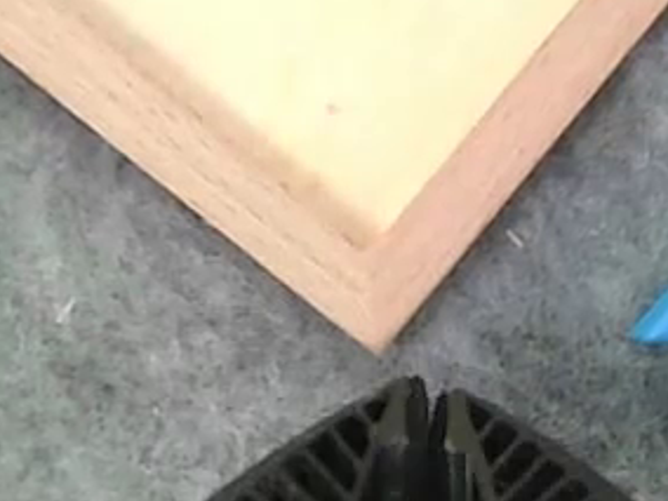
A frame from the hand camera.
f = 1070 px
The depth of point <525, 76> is 0.144 m.
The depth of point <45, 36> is 0.144 m.
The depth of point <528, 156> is 0.143 m.
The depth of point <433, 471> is 0.123 m.
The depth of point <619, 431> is 0.149 m.
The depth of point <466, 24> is 0.150 m.
